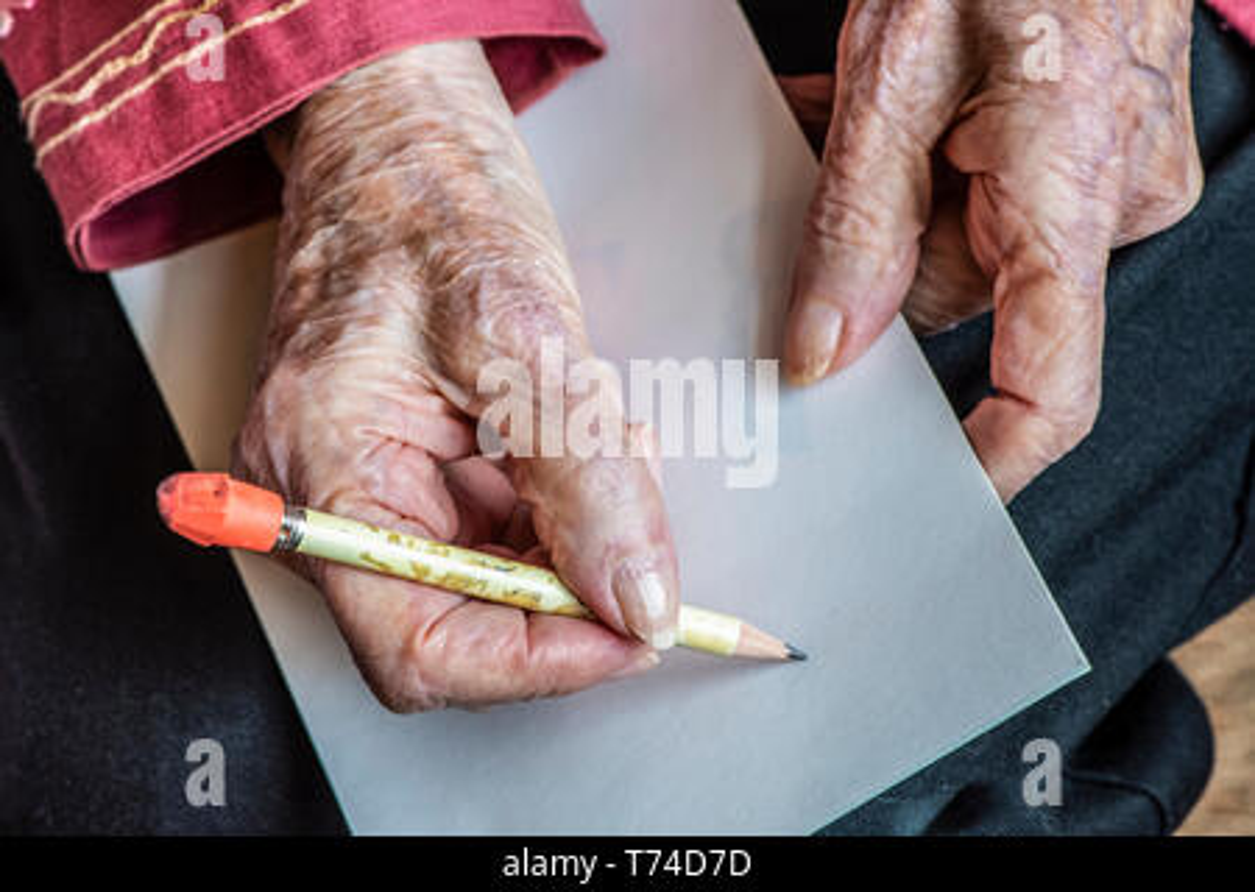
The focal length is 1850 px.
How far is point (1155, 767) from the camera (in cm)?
50.9
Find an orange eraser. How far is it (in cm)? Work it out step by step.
Pixel: (221, 511)
Endpoints: (157, 494), (280, 525)
Size in the image = √((280 - 157)² + (525 - 494)²) = 127 px
Physical size ≈ 2.6 cm
Depth = focal length × physical size / size in the image = 1850 × 2.6 / 127 = 37.9 cm
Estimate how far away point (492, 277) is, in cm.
43.0
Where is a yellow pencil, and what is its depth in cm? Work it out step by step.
Pixel: (414, 558)
Endpoints: (157, 491), (804, 659)
Size in the image = √((804 - 157)² + (659 - 491)²) = 668 px
Physical size ≈ 14.6 cm
Depth = focal length × physical size / size in the image = 1850 × 14.6 / 668 = 40.4 cm
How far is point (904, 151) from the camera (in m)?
0.436
